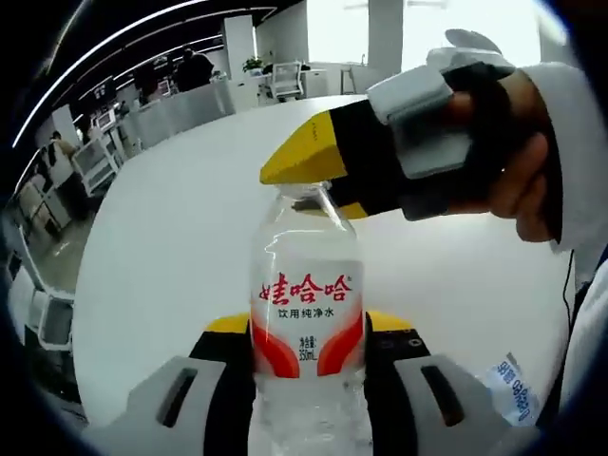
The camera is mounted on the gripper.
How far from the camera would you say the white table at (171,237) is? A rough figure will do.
It's about 25 centimetres away.
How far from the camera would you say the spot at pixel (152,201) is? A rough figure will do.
It's about 31 centimetres away.
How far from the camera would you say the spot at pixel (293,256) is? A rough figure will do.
It's about 9 centimetres away.
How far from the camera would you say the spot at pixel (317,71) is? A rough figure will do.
It's about 245 centimetres away.
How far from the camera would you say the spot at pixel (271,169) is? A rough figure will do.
It's about 9 centimetres away.
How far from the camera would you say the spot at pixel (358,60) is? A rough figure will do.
It's about 232 centimetres away.
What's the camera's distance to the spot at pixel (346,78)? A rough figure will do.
Looks like 239 centimetres.
